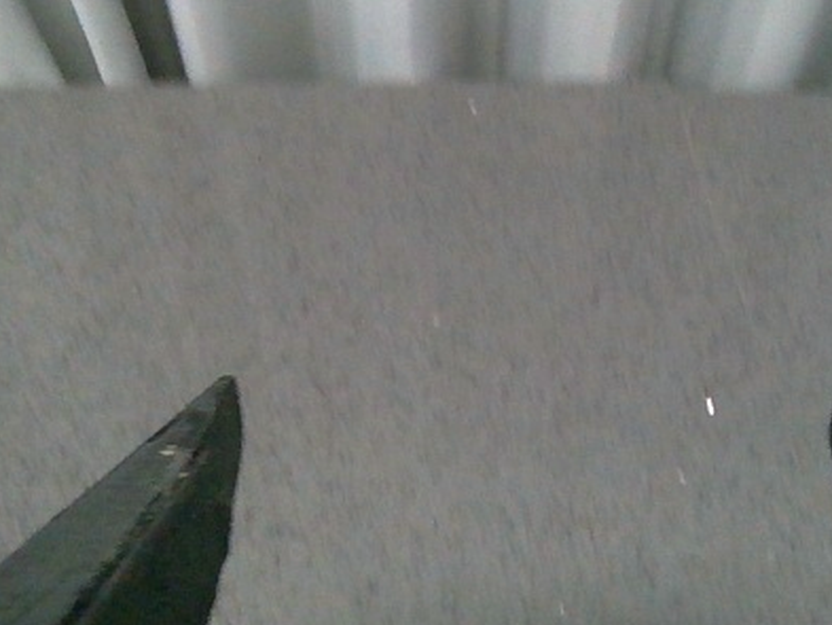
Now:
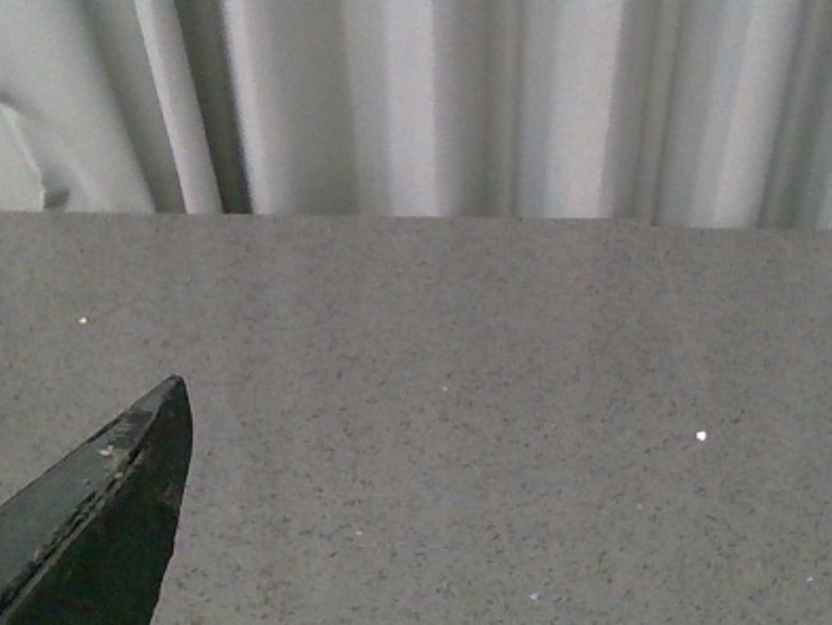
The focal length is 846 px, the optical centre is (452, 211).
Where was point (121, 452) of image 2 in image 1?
on the gripper
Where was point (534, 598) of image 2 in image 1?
[562, 612]
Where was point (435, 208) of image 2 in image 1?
[409, 68]
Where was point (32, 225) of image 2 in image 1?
out of view
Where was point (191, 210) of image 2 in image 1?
[107, 77]
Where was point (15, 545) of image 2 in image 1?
on the gripper
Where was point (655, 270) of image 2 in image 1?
[680, 150]
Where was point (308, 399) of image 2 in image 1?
[266, 342]
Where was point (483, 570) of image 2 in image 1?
[498, 577]
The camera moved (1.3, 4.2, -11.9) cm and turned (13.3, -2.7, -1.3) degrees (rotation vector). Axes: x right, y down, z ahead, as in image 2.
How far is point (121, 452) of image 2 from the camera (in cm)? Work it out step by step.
Match in image 1: it moves with the camera, so can't triangulate
Estimated depth: about 8.2 cm
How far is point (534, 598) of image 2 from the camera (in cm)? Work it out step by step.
Match in image 1: (562, 612)
Lens distortion: small
Corrected for the turn = (562, 612) rotated by (-13.3, 2.7, 1.3) degrees = (611, 896)
Parallax in y = 896 - 598 = 298 px
Pixels from centre = 896 - 211 = 685 px
Depth = (focal length * move down - pixels from centre * move ahead) / parallax = (846 * 4.2 - 685 * (-11.9)) / 298 = (3553.2 - (-8151.5)) / 298 = 11704.7 / 298 = 39.3 cm
